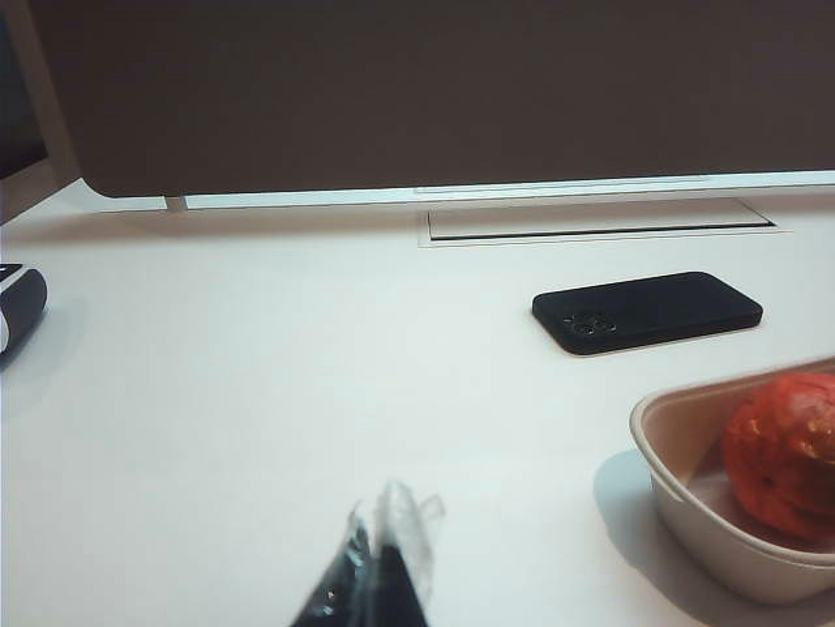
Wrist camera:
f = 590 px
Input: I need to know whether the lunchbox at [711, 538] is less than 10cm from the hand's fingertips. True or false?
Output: False
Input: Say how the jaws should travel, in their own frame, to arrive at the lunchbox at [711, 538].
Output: 12.3cm right; 11.7cm down; 10.4cm forward
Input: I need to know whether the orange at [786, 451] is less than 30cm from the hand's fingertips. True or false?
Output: True
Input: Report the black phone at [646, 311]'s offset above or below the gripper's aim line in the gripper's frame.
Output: 14.2cm down
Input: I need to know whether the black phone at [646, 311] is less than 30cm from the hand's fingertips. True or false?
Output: False
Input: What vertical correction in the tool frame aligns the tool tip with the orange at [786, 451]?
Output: 9.6cm down
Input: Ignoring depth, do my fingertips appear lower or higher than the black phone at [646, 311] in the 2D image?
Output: Lower
